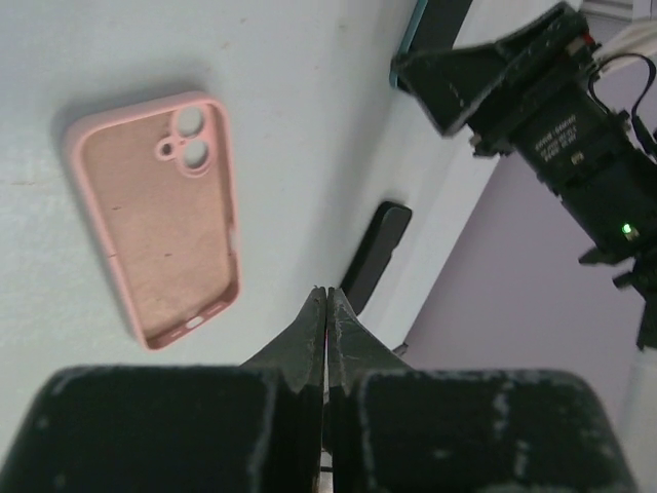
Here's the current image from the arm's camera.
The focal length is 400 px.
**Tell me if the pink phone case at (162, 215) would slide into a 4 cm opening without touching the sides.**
no

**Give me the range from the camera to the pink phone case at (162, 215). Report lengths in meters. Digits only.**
0.215

